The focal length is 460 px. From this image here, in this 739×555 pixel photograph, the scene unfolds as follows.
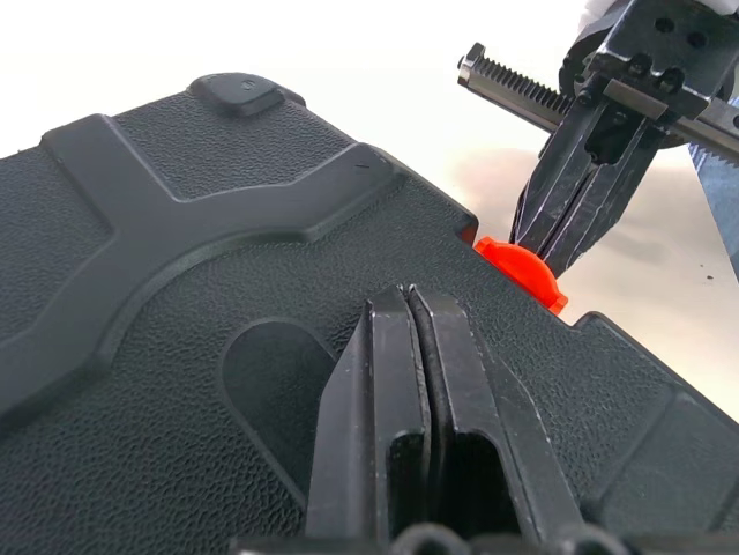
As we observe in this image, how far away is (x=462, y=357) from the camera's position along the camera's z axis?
69 millimetres

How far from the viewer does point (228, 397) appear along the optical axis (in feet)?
0.291

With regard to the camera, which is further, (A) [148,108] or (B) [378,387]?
(A) [148,108]

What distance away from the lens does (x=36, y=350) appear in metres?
0.088

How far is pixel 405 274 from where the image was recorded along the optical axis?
0.367 ft

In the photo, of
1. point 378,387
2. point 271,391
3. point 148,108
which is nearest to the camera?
point 378,387

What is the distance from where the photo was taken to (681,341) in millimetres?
165

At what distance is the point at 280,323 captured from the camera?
0.099 meters

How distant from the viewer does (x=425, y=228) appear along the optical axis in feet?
0.399

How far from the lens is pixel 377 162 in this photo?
13.0 cm

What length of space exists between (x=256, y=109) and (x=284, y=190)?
37mm

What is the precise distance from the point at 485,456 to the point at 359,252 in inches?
2.59

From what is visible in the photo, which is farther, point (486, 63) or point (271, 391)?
point (486, 63)

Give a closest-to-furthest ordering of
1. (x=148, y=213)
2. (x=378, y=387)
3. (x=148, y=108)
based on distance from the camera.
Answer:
(x=378, y=387), (x=148, y=213), (x=148, y=108)

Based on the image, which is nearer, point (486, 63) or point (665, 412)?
point (665, 412)

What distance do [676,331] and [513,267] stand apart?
93 mm

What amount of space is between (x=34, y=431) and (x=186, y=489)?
31 mm

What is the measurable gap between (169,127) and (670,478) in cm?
15.3

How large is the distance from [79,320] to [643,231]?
0.211 meters

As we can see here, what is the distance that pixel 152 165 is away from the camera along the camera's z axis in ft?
0.406

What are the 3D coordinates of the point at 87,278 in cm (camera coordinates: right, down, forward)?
(-6.1, 0.0, 9.9)

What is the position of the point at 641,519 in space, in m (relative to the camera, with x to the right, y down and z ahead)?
(0.051, 0.045, 0.085)

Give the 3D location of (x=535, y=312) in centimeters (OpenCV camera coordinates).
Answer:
(3.9, 0.8, 10.8)
